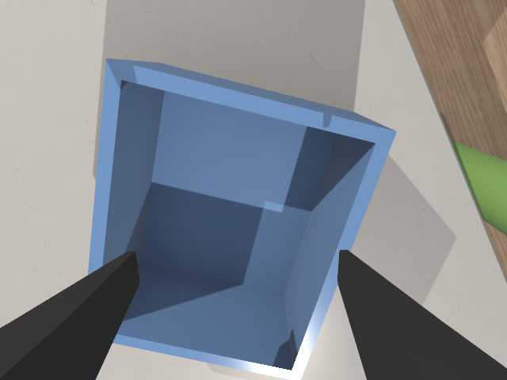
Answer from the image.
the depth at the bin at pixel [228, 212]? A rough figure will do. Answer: 26cm
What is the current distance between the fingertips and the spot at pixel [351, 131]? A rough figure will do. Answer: 8cm
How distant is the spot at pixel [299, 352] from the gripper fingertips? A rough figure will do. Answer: 11cm
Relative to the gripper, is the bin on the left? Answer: yes
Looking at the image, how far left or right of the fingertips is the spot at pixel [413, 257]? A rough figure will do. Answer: right by 14cm
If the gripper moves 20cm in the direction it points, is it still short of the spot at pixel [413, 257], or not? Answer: no
